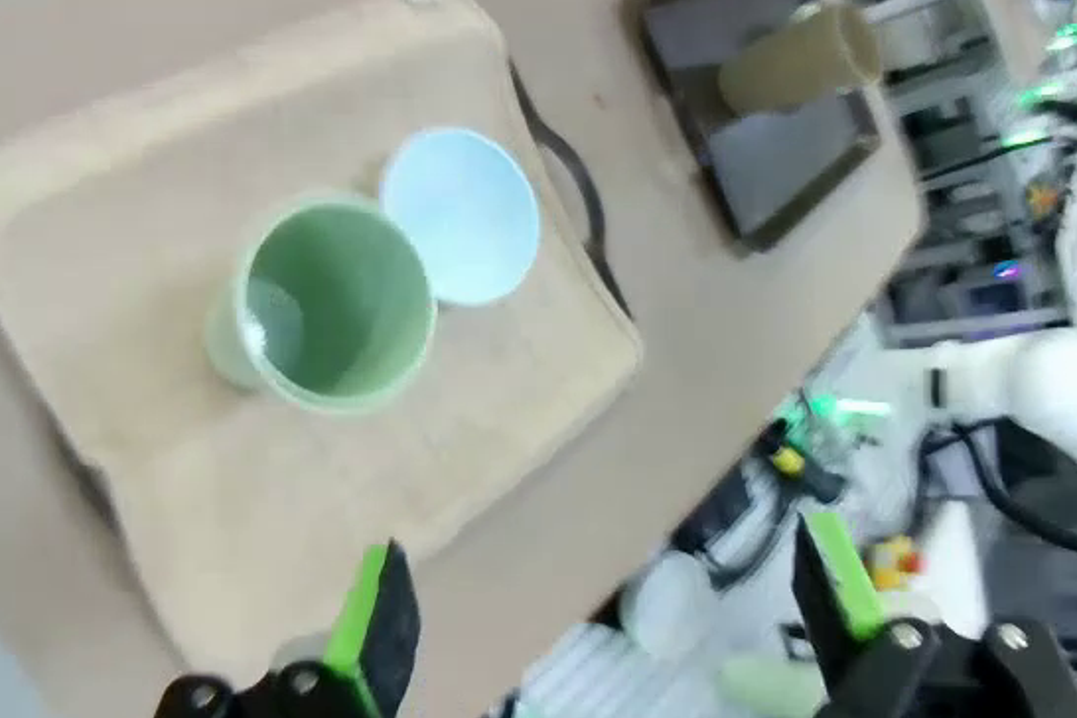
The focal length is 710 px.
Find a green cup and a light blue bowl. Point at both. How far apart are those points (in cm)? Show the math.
Green cup: pixel (322, 320), depth ≈ 38.9 cm
Light blue bowl: pixel (458, 192), depth ≈ 45.4 cm
Gap in the image plane ≈ 10.8 cm
Depth gap = 45.4 - 38.9 = 6.5 cm
Distance = √(gap in the image plane² + depth gap²) = √(10.8² + 6.5²) = 12.6 cm
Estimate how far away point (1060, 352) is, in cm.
77.2
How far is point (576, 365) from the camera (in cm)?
54.6
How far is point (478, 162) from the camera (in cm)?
46.3
